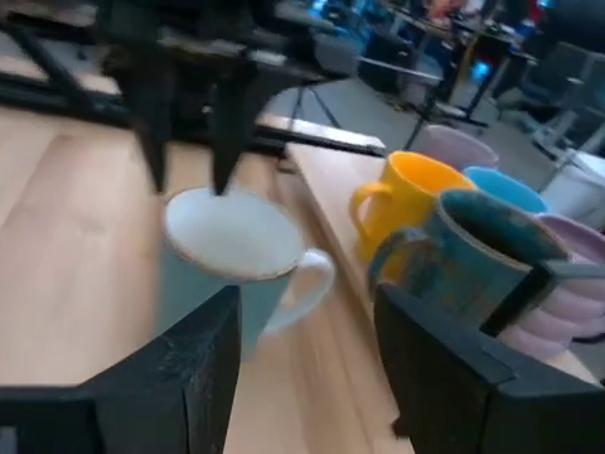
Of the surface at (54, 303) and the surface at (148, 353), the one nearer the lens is the surface at (148, 353).
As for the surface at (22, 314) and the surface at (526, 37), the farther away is the surface at (526, 37).
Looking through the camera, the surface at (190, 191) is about 278 mm away.
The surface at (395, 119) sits 4056 mm from the camera.
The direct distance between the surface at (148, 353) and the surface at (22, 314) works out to 293 mm.
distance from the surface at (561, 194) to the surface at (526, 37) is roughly 2637 mm
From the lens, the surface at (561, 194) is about 2423 mm away.
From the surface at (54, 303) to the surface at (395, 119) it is 4059 mm.
